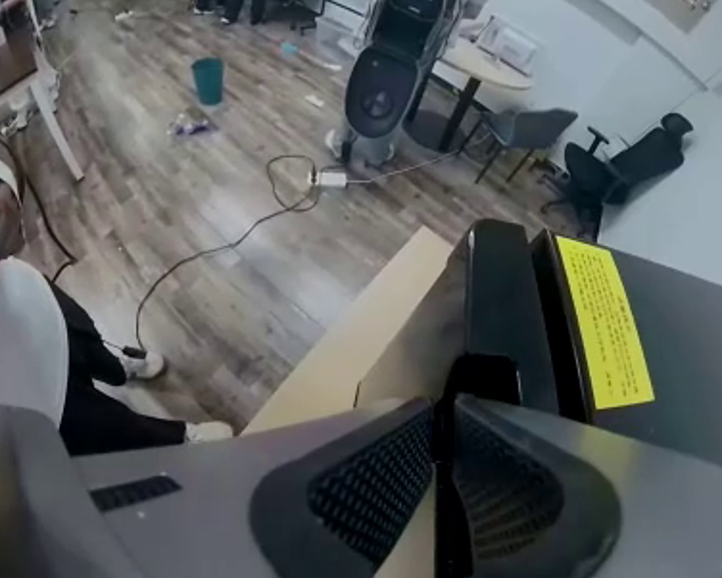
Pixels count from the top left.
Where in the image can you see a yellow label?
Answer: 603,323
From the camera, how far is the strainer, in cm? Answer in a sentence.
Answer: The camera can't see the strainer from here.
